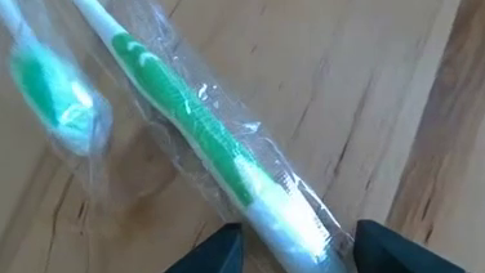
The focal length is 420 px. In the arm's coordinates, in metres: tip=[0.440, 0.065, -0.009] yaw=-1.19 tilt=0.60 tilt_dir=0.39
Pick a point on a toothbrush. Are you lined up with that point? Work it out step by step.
Toothbrush: pixel (70, 107)
Where the gripper would land if it went straight down: (306, 235)
Error right in the picture ≈ -0.059 m
Error up in the picture ≈ 0.030 m
Picture right, in the arm's axes = (cos(yaw), sin(yaw)) = (cos(-1.19), sin(-1.19)) = (0.372, -0.928)
Picture up, in the arm's axes = (-sin(yaw), cos(yaw)) = (0.928, 0.372)
Move = error right × picture right + error up × picture up = -0.059 × (0.372, -0.928) + 0.030 × (0.928, 0.372) = (0.006, 0.066) m
New position = tip + move = (0.440, 0.065) + (0.006, 0.066) = (0.446, 0.131) m
Distance to move = √(0.006² + 0.066²) = 0.066 m
Lined up (within 0.02 m)? 0.066 ≥ 0.02, so no
